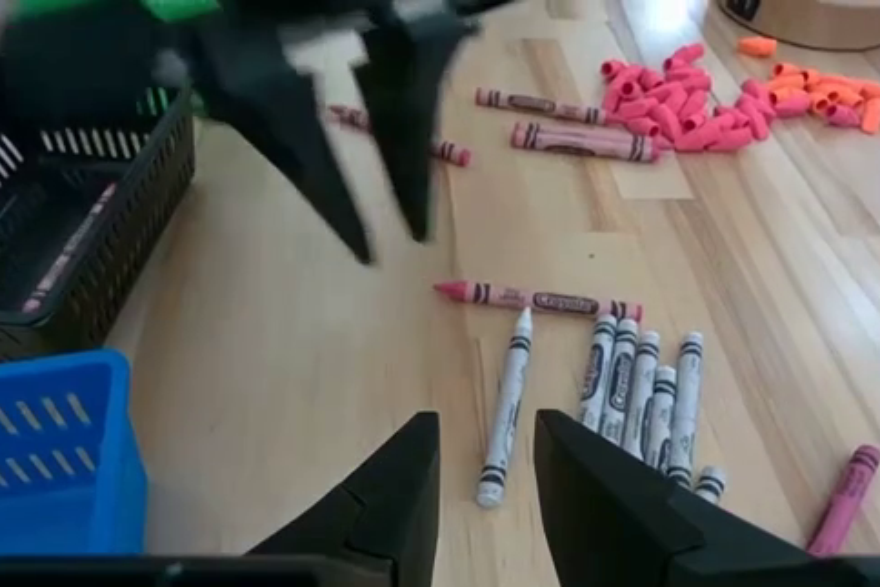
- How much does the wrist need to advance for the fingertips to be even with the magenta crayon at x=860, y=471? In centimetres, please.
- 9.0 cm in the pointing direction.
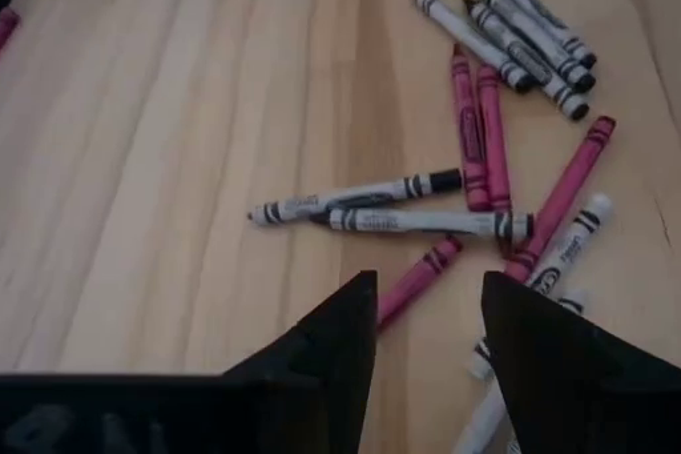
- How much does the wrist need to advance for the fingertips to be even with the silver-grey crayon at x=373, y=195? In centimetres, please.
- 7.4 cm in the pointing direction.
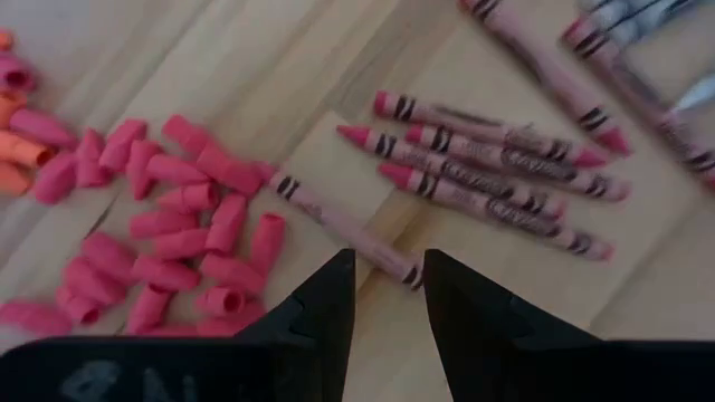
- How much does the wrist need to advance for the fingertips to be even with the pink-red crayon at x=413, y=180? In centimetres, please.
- 3.9 cm in the pointing direction.
